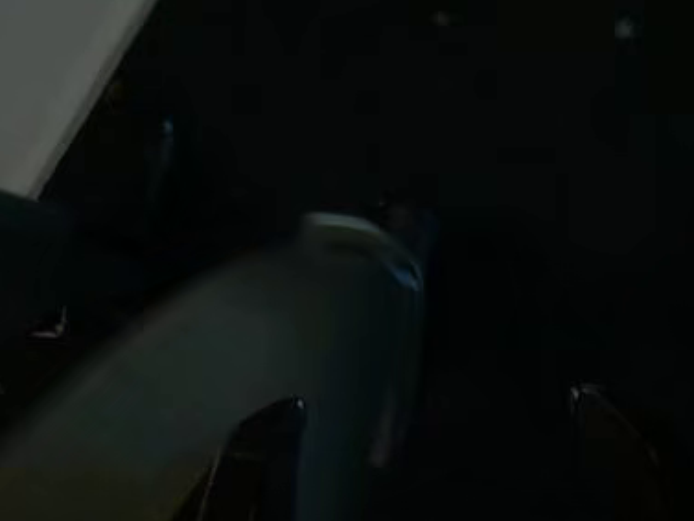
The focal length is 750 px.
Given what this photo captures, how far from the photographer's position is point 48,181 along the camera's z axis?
1.681 feet

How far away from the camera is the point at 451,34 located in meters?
0.42

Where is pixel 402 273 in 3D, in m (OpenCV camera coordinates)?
(0.021, 0.005, 0.275)

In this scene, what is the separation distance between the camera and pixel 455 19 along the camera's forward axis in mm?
420

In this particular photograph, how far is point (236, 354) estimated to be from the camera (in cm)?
15.7

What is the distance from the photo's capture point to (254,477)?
8.6 centimetres

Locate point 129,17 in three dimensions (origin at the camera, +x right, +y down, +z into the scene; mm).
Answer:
(-137, -153, 490)

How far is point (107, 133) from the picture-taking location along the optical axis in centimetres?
48.7

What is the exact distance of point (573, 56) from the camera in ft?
1.32

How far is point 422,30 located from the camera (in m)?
0.42

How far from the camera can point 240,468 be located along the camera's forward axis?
8.7 centimetres

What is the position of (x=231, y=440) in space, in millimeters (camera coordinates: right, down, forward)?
(-14, 23, 92)
